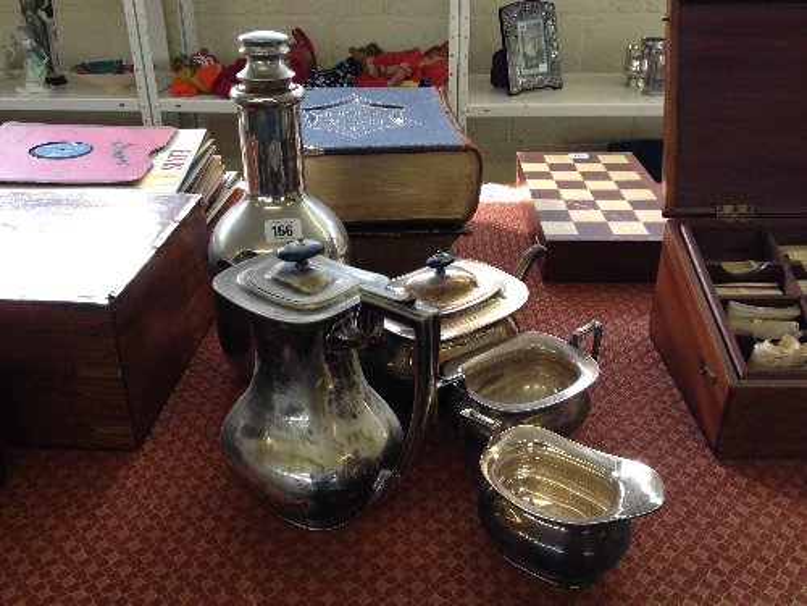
viewer distance to the wooden box near (591, 215): 1.62 m
camera depth of pixel (728, 270): 1.39 m
spatial distance the dark leather book near (389, 155) to the wooden box near (591, 215): 0.34 m
camera depth of the blue book cover near (378, 122): 1.54 m
pixel (464, 487)-the dark leather book near (389, 155) closer to camera: pixel (464, 487)
pixel (117, 304) camera depth: 1.18 m
dist the blue book cover near (378, 122) to pixel (464, 487): 0.54 m
depth reading for pixel (744, 149): 1.43 m
